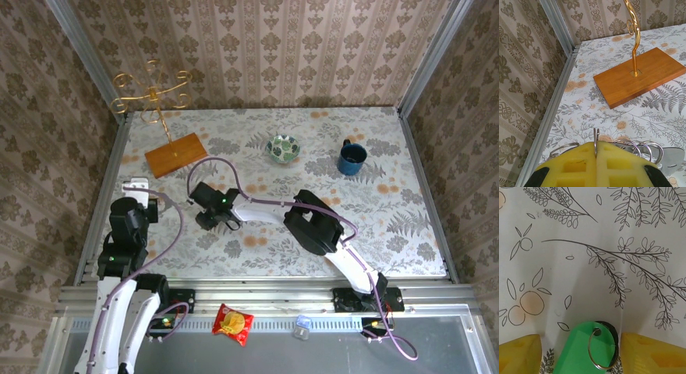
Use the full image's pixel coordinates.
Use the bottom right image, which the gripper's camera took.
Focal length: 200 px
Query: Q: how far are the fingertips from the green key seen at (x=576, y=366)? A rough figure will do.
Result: 1 cm.
